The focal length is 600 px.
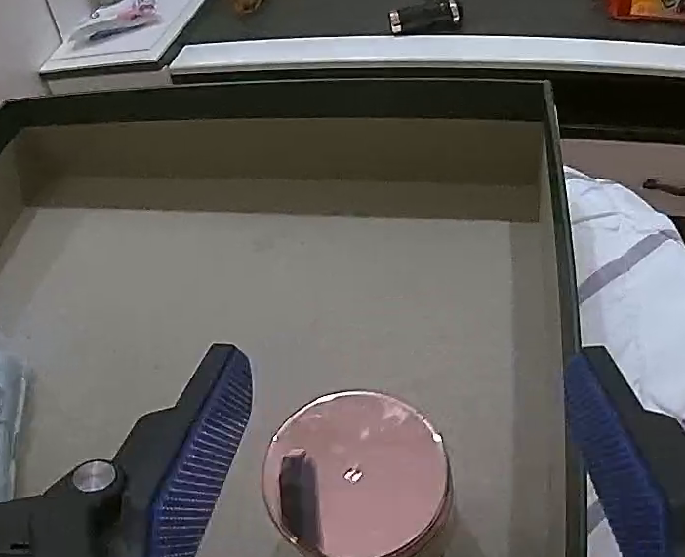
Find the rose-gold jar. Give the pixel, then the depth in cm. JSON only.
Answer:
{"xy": [358, 480], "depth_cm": 13.5}

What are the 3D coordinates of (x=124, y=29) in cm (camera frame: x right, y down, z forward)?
(-43.8, -47.0, 105.2)

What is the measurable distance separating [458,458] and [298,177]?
0.485 feet

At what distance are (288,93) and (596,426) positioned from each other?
0.196 metres

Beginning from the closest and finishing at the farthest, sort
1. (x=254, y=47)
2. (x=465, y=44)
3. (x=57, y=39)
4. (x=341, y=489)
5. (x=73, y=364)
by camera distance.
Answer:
1. (x=341, y=489)
2. (x=73, y=364)
3. (x=465, y=44)
4. (x=254, y=47)
5. (x=57, y=39)

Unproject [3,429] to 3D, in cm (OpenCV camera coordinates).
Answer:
(-13.1, 6.1, 20.2)

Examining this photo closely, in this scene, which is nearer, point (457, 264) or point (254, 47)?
point (457, 264)

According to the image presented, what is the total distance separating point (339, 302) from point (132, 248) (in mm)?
106

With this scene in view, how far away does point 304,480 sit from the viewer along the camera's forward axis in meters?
0.137

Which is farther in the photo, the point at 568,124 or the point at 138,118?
the point at 568,124

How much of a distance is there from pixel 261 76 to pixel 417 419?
3.038ft

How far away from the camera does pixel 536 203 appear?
0.247 metres

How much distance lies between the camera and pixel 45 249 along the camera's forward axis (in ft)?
0.917

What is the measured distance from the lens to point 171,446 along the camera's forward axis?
0.293ft

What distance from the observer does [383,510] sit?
13.0cm

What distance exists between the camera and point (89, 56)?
1026 millimetres

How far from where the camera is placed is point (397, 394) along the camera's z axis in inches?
8.12

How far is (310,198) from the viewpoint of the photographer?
0.270m
